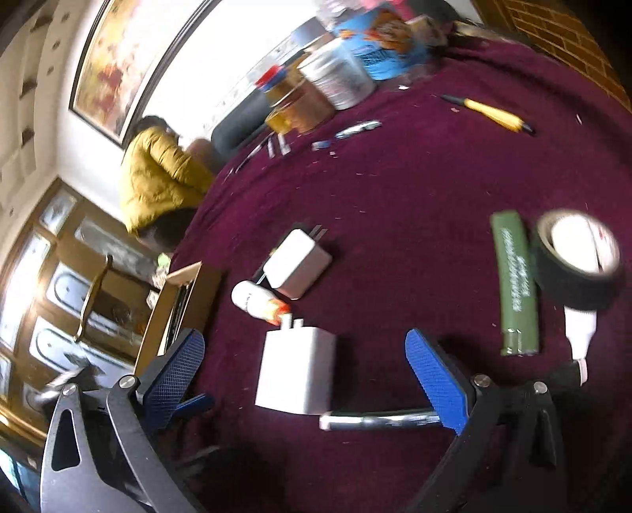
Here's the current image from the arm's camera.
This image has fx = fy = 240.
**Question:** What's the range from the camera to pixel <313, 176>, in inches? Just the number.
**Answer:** 11.5

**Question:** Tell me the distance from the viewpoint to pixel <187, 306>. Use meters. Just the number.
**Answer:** 0.283

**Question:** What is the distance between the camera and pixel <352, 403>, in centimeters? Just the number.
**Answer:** 12.5

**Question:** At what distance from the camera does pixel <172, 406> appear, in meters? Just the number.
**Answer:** 0.069

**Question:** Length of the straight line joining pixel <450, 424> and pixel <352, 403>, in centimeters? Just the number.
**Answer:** 7.8

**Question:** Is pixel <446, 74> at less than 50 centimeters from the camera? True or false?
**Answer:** true

